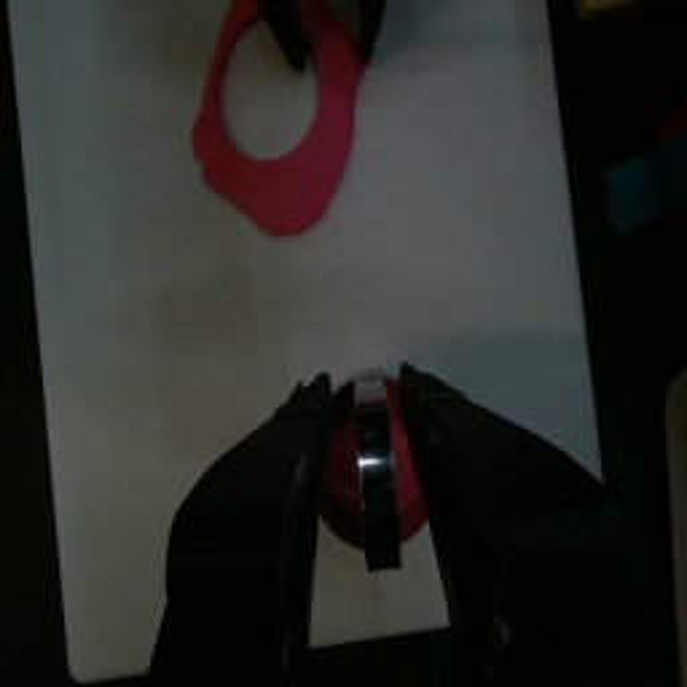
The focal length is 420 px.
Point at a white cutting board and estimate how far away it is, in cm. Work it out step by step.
Pixel: (173, 328)
Edge pixels: (42, 341), (577, 292)
Span in the image = √((577 - 42)² + (341 - 292)²) = 537 px
Actual span ≈ 23.6 cm
Depth = focal length × actual span / span in the image = 420 × 23.6 / 537 = 18.5 cm
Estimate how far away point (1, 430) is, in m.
0.19
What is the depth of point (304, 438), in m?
0.10
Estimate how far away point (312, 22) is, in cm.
18.0
